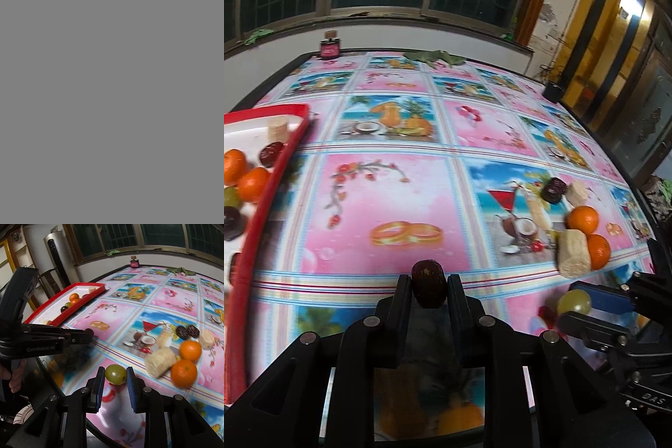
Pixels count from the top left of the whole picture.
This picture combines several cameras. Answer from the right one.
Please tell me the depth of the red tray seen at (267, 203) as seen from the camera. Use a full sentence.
The range from the camera to the red tray seen at (267, 203) is 0.117 m.
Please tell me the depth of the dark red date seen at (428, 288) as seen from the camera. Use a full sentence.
The range from the camera to the dark red date seen at (428, 288) is 0.116 m.
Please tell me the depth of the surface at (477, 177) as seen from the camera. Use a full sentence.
The range from the camera to the surface at (477, 177) is 0.215 m.
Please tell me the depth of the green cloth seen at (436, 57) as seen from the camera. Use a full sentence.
The range from the camera to the green cloth seen at (436, 57) is 0.456 m.
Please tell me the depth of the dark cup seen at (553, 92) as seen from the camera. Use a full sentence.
The range from the camera to the dark cup seen at (553, 92) is 0.500 m.
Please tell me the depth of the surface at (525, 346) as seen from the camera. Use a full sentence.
The range from the camera to the surface at (525, 346) is 0.071 m.
